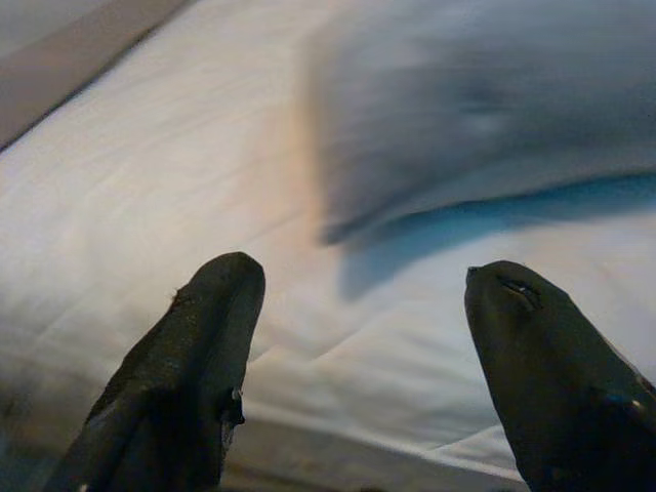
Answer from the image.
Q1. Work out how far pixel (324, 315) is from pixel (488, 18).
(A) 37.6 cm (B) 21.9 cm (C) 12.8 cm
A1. (B) 21.9 cm

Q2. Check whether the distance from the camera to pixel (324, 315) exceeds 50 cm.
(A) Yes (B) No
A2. (B) No

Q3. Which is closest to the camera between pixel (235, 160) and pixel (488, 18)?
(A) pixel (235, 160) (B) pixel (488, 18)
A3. (B) pixel (488, 18)

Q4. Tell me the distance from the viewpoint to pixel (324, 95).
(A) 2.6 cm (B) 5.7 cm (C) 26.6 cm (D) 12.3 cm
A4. (C) 26.6 cm

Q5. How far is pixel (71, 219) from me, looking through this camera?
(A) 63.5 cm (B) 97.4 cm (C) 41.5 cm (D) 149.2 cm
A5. (C) 41.5 cm

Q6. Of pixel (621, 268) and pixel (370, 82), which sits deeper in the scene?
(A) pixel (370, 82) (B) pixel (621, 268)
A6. (B) pixel (621, 268)

